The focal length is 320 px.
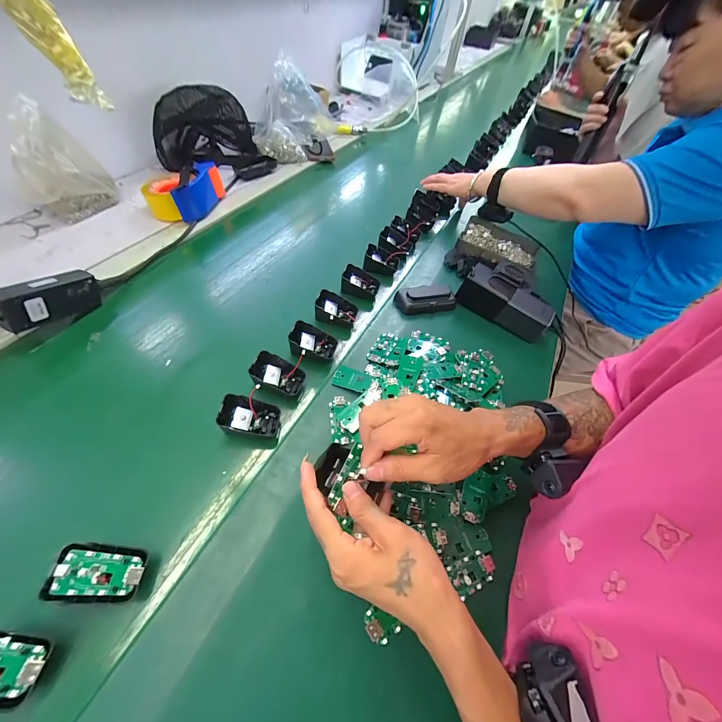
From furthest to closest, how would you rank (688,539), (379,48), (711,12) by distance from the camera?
1. (379,48)
2. (711,12)
3. (688,539)

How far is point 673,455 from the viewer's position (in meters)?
0.21

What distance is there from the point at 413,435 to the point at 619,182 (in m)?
0.60

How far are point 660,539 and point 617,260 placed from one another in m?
0.68

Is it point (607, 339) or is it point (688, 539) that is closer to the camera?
point (688, 539)

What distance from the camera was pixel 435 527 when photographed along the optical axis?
340 mm

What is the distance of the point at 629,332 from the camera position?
2.395 ft

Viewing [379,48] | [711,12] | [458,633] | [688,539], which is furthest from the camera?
[379,48]

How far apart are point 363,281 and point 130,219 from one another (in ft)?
1.63

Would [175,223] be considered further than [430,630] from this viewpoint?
Yes

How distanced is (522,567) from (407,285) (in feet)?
1.45

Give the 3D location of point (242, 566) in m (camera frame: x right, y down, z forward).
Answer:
(-0.119, 0.207, 0.314)

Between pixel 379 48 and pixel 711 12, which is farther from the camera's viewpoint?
pixel 379 48

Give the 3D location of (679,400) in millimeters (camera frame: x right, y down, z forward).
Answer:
(237, 30, 238)

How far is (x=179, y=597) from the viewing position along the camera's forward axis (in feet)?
0.94

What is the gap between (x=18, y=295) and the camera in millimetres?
394

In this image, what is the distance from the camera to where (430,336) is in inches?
20.46

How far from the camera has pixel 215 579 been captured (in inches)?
11.90

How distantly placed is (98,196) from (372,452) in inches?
29.68

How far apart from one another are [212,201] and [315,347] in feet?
1.44

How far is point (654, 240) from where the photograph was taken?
0.60 meters

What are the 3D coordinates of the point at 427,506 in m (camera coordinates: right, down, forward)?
(0.073, 0.159, 0.343)

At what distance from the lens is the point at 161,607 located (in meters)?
0.28
